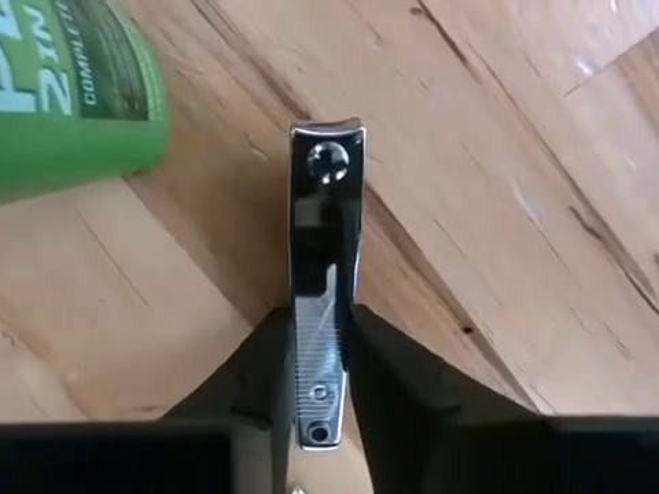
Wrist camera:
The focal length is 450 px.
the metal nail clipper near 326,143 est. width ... 0.013m
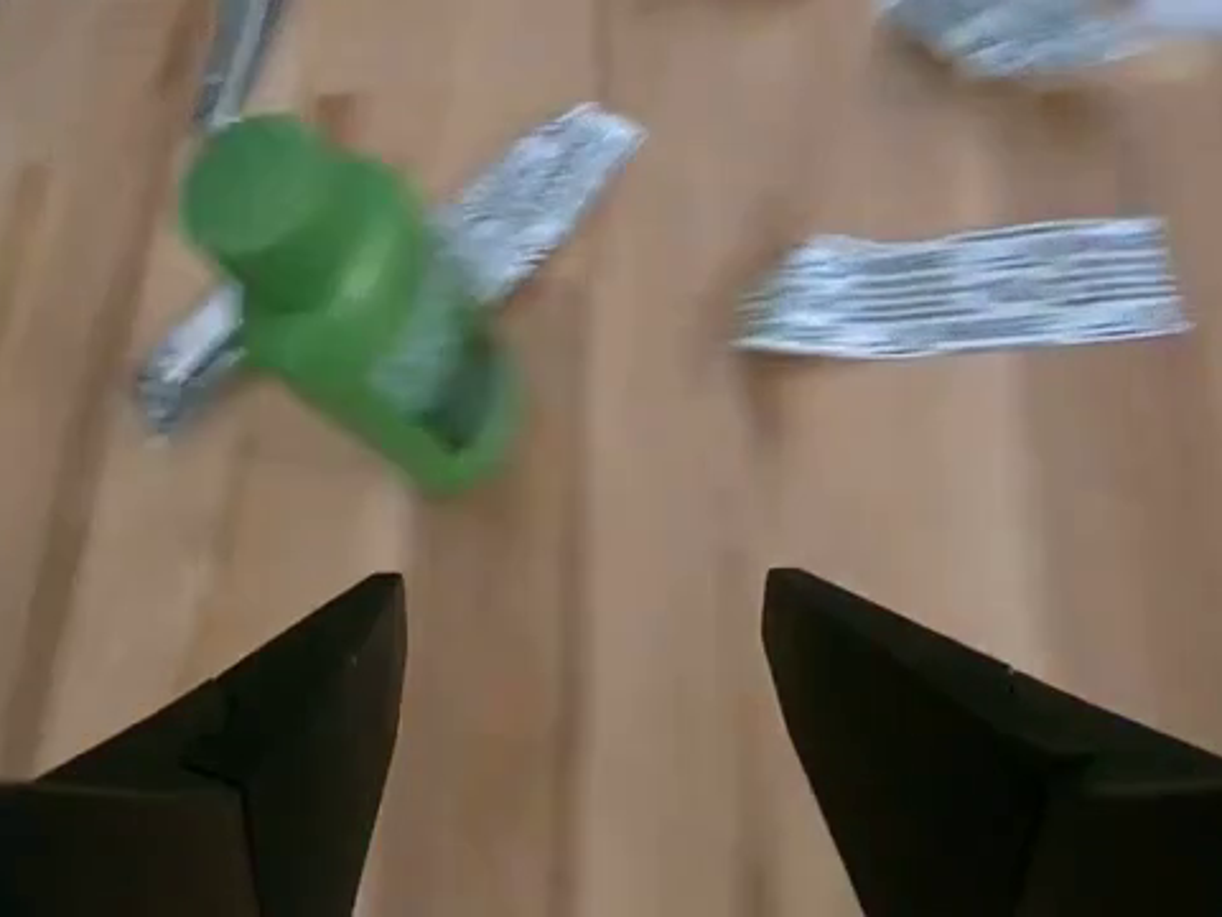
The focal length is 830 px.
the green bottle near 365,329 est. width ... 0.036m
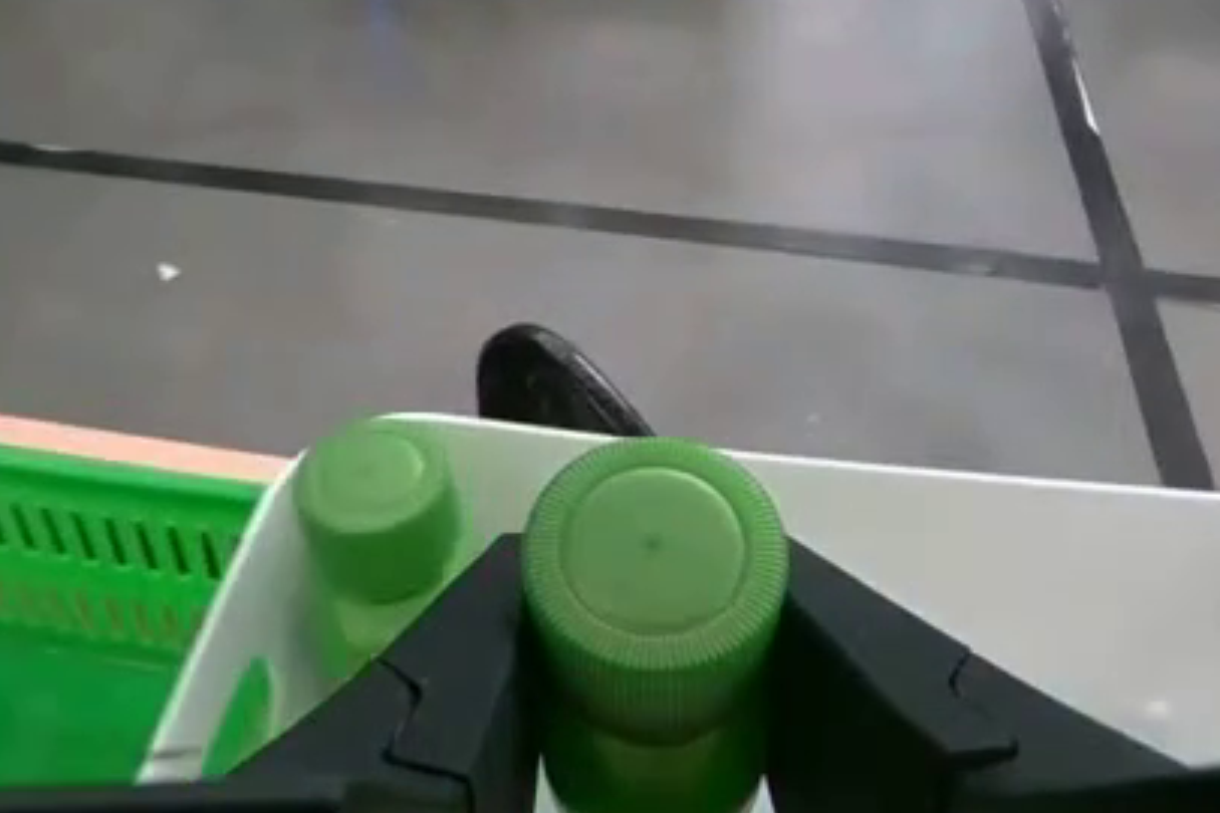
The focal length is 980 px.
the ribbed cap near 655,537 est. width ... 0.021m
